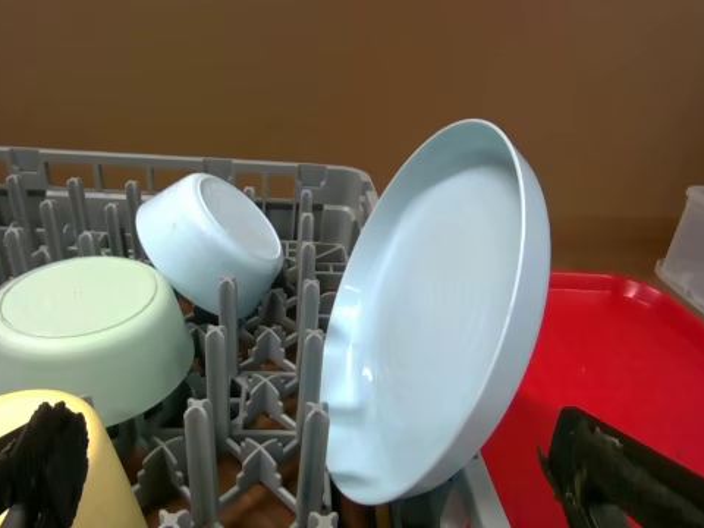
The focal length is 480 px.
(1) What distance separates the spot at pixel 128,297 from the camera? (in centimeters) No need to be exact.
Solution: 26 cm
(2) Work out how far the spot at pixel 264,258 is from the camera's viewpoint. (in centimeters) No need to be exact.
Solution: 34 cm
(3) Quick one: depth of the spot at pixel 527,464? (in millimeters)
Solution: 306 mm
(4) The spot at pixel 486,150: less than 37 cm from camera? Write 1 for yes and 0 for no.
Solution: 1
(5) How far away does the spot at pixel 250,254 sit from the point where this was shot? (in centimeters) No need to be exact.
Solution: 33 cm
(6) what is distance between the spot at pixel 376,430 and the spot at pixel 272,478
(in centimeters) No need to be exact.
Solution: 6 cm
